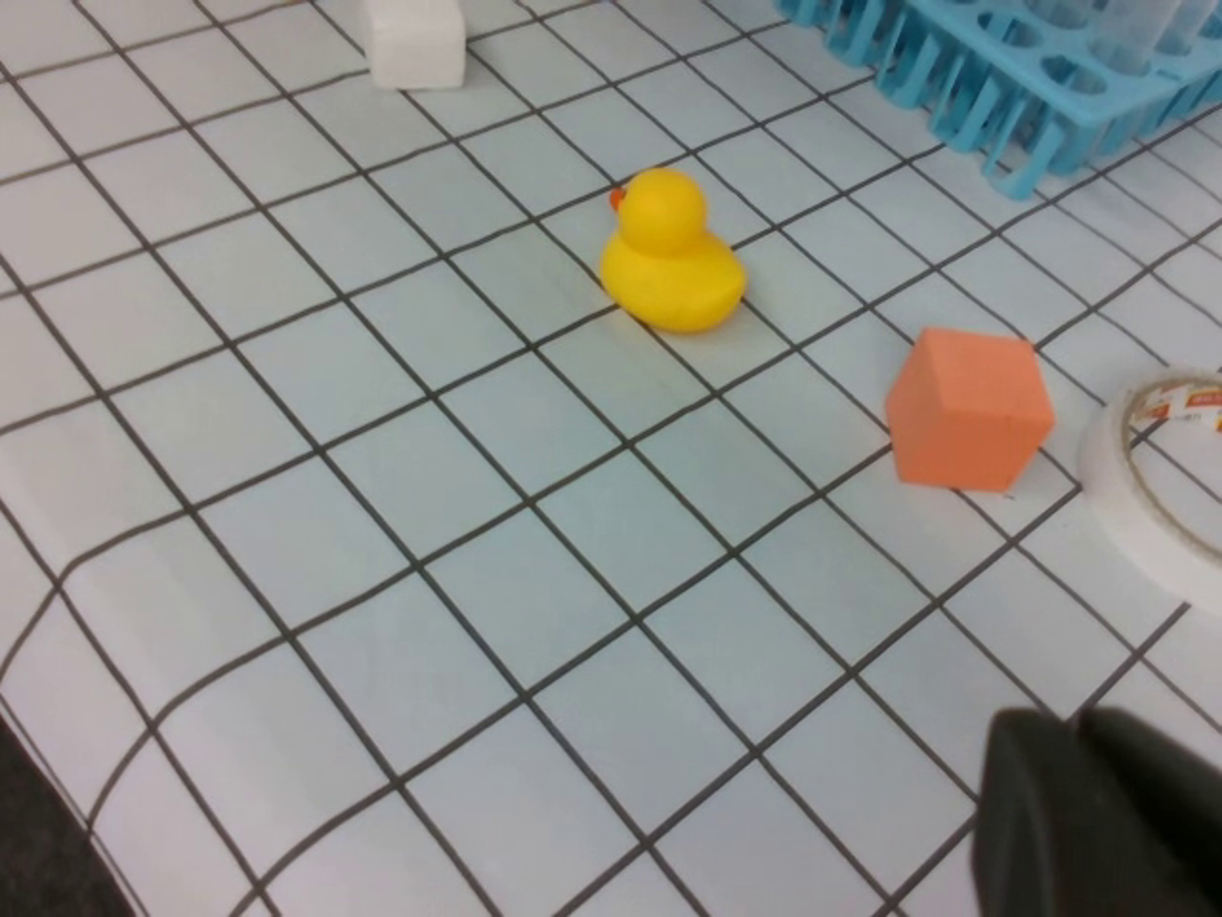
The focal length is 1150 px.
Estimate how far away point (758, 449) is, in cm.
37.7
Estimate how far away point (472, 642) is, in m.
0.314
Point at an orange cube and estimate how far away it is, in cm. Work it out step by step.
Location: (969, 405)
Endpoints: (886, 402), (1053, 421)
Size in pixels = √((1053 - 886)² + (421 - 402)²) = 168 px
True size ≈ 5.5 cm
Distance = focal length × true size / size in pixels = 1150 × 5.5 / 168 = 37.6 cm
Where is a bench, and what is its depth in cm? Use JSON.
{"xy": [384, 480], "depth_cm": 34.1}
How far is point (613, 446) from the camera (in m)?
0.366
